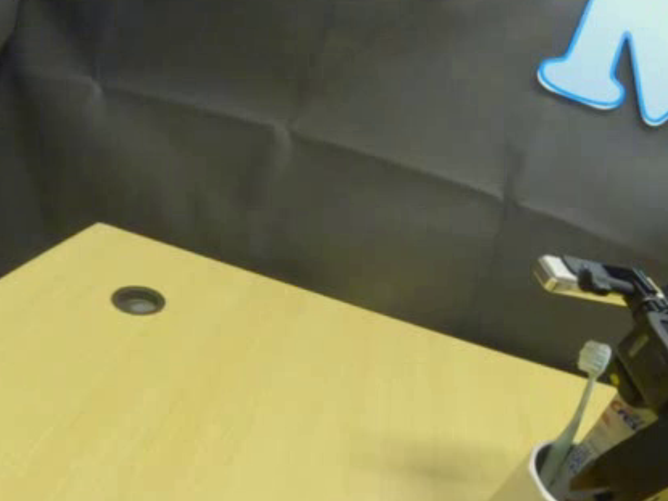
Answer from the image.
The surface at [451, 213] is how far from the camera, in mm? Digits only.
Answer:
752
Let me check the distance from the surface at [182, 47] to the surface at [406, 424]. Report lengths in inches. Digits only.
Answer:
26.8
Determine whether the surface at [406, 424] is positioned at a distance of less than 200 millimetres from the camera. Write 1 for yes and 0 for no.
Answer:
0
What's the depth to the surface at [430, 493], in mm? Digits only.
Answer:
381
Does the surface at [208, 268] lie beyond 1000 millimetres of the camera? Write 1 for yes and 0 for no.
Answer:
0
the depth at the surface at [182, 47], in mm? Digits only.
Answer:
723
